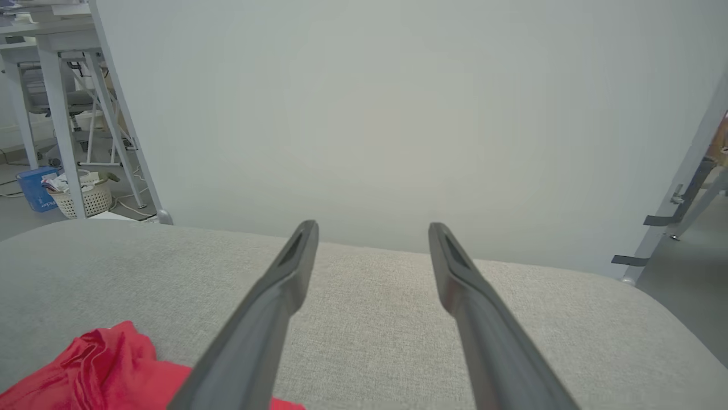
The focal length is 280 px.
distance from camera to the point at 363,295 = 34 cm.
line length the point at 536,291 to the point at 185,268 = 47 cm.
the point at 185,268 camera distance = 39 cm.
